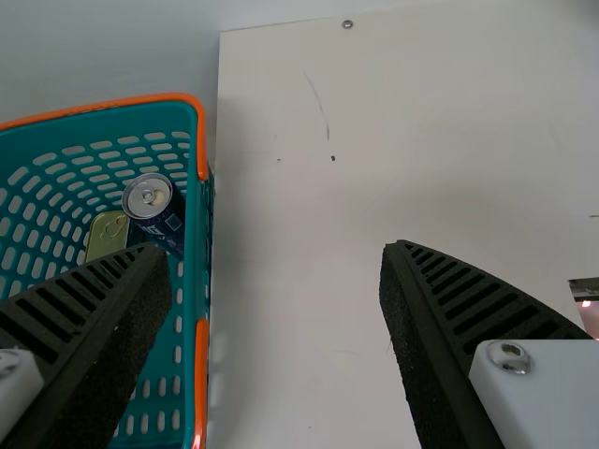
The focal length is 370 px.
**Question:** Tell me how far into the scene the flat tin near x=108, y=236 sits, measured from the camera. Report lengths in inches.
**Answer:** 19.1in

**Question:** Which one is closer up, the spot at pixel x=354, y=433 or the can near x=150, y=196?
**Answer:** The spot at pixel x=354, y=433

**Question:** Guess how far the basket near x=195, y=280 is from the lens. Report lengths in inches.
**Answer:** 11.1in

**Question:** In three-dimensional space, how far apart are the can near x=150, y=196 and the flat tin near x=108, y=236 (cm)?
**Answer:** 15.6cm

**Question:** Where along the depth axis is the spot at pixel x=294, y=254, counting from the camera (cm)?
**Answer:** 34.7cm

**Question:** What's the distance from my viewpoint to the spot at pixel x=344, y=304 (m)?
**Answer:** 0.323m

